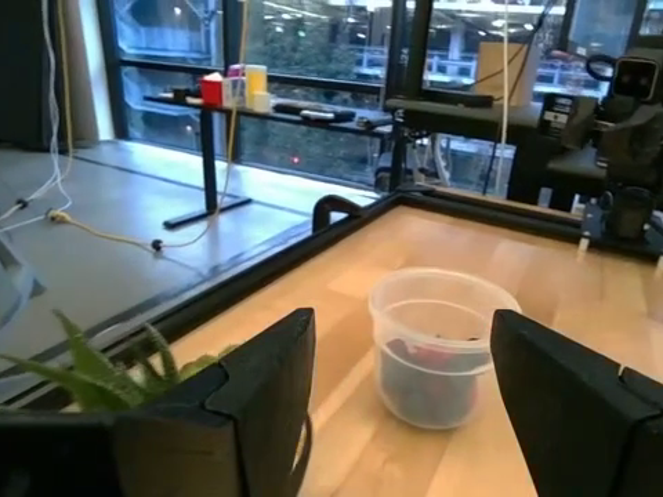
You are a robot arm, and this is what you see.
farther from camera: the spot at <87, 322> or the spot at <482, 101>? the spot at <87, 322>
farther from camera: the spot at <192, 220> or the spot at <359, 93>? the spot at <359, 93>
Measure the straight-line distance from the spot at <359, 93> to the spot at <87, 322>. 2.42 meters
